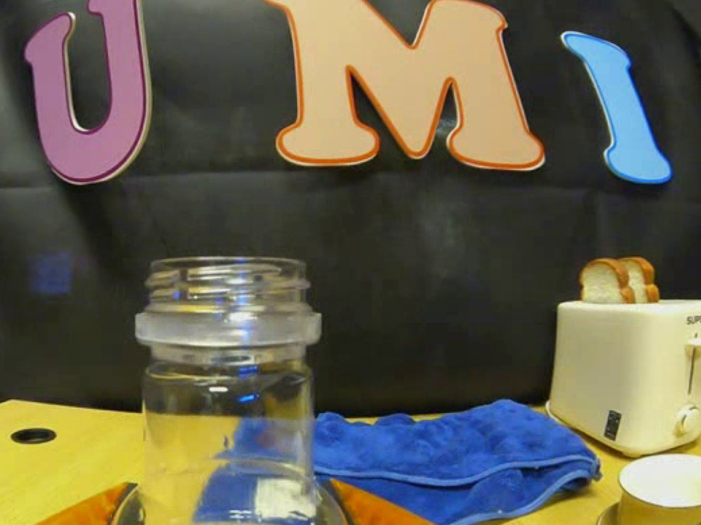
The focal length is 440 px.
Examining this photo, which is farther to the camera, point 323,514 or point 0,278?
point 0,278

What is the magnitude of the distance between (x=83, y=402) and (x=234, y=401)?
555 mm

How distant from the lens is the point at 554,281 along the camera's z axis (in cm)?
56.4

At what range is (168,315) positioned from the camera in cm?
8.1

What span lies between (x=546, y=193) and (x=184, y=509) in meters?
0.610

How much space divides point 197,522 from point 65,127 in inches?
23.40

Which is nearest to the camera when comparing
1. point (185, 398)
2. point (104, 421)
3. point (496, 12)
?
point (185, 398)

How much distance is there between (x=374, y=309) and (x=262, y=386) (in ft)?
1.457

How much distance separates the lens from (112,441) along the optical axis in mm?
370

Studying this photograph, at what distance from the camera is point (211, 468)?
80 mm

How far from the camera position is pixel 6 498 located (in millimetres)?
211

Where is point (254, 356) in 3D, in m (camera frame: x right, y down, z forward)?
(-0.019, 0.022, 0.083)

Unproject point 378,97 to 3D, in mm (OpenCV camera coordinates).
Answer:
(47, -235, 515)

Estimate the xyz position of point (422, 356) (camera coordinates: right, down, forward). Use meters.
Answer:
(0.094, 0.131, 0.530)

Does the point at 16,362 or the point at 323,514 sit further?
the point at 16,362

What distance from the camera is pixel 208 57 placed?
0.496 m

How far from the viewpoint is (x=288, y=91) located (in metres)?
0.510

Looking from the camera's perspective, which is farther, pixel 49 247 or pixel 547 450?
pixel 49 247

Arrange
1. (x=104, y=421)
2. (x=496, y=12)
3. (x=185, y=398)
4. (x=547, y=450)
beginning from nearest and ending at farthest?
1. (x=185, y=398)
2. (x=547, y=450)
3. (x=104, y=421)
4. (x=496, y=12)

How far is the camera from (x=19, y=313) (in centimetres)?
45.6

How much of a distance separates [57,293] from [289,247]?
1.047 feet

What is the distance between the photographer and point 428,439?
0.358m

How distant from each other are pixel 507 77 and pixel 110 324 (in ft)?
2.218
